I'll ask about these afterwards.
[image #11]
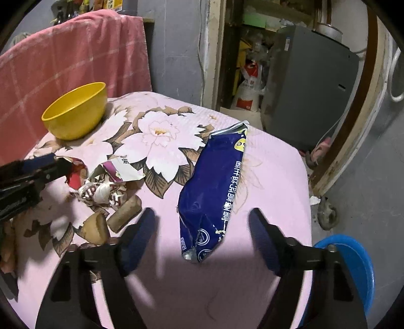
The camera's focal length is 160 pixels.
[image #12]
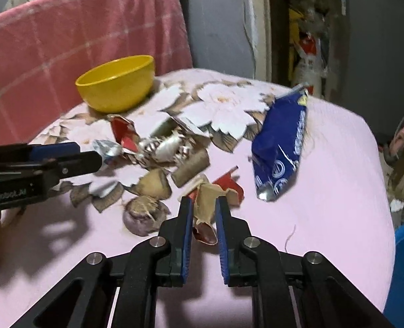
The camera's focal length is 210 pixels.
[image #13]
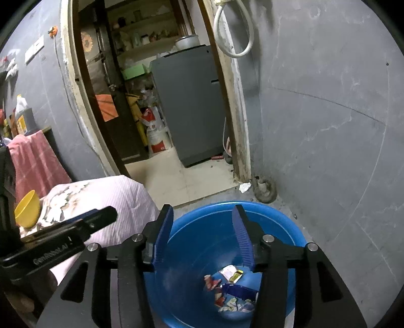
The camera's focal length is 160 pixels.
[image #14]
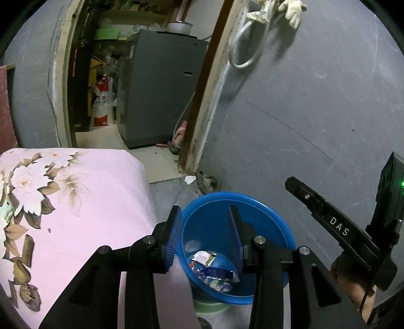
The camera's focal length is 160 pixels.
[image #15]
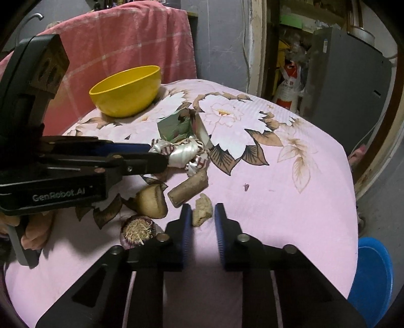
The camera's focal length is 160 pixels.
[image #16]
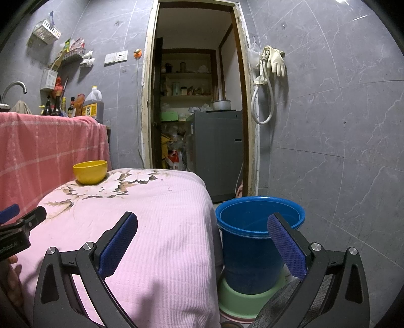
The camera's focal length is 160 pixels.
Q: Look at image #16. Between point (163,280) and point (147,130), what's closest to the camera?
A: point (163,280)
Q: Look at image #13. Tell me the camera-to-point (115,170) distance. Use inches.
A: about 29.6 in
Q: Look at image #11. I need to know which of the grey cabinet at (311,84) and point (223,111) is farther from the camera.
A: point (223,111)
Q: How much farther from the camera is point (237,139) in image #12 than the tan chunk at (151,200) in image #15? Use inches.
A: 2.9 in
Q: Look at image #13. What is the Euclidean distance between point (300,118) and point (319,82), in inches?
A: about 6.7 in
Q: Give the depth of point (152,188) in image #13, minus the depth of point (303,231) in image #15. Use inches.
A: 41.6 in
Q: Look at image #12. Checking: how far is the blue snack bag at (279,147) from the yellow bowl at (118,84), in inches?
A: about 9.0 in
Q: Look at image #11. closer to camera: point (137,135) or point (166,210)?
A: point (166,210)
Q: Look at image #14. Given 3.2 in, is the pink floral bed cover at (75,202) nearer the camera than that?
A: nope
